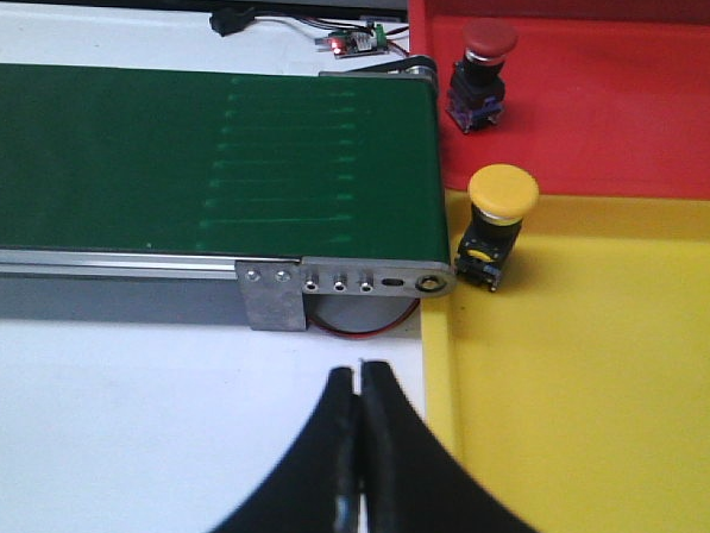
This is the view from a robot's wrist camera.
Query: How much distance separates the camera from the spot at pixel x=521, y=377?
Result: Depth: 33.7 cm.
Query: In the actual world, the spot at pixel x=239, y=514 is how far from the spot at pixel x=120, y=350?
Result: Roughly 30.3 cm in a straight line.
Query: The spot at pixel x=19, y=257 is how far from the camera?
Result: Around 30.1 cm.
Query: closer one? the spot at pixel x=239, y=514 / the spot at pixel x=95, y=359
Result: The nearer one is the spot at pixel x=239, y=514.
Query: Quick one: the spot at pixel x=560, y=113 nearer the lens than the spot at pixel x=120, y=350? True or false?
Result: False
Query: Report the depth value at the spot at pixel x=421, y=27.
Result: I'd estimate 48.3 cm.
